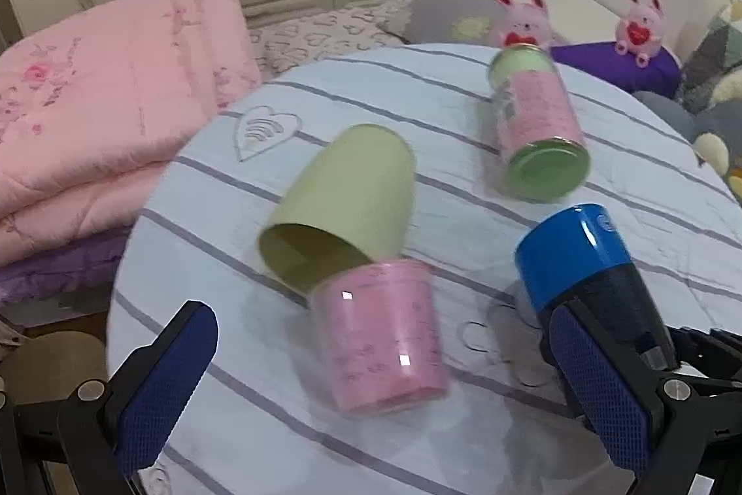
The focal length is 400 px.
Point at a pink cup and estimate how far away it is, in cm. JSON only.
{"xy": [384, 341], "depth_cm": 17.2}
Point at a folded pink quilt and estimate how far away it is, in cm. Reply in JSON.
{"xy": [83, 125], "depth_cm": 61.9}
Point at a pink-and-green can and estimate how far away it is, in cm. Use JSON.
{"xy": [534, 131], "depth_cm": 26.5}
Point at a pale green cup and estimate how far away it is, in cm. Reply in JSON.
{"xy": [344, 210], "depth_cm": 20.6}
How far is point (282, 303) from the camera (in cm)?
24.1
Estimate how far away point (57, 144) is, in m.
0.572
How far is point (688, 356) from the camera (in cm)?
15.5
